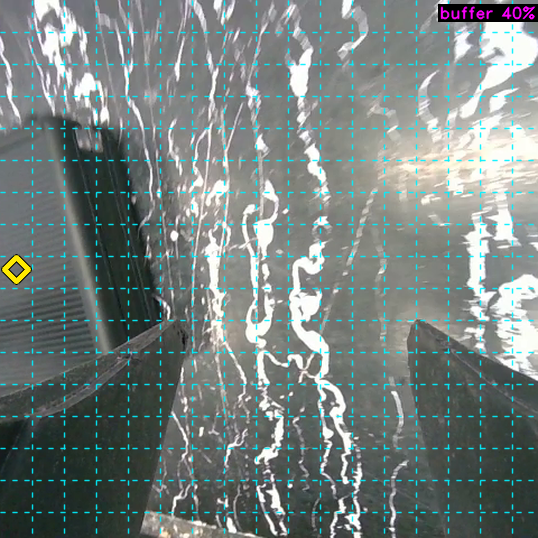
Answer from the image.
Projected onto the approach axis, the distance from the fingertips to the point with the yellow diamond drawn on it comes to 13.7 centimetres.
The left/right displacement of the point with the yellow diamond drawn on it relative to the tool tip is 21.4 centimetres to the left.
